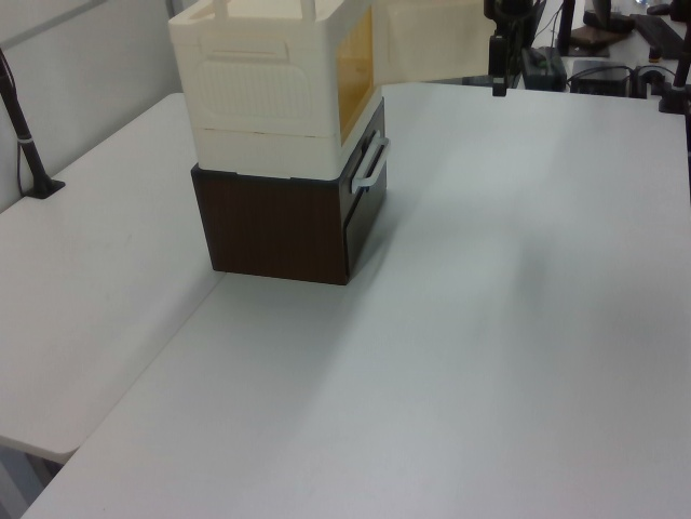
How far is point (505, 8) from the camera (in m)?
0.99
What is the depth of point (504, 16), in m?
1.00
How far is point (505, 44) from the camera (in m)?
0.99
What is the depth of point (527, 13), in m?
1.00
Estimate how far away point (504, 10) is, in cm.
99.4
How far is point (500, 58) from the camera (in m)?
1.01
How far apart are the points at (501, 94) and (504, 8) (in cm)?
13.3
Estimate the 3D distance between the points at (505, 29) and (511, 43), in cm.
3.1
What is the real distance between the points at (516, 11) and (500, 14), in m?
0.02
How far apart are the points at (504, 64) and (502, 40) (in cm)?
3.6
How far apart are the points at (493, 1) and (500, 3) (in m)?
0.01
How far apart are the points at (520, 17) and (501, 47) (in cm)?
5.4
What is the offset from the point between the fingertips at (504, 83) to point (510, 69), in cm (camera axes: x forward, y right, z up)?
2.4, 1.5, 3.0
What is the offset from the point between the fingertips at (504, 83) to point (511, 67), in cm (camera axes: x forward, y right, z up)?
2.1, 1.6, 3.3
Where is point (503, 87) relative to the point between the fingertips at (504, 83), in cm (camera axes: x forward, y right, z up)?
-4.6, -1.3, -1.8
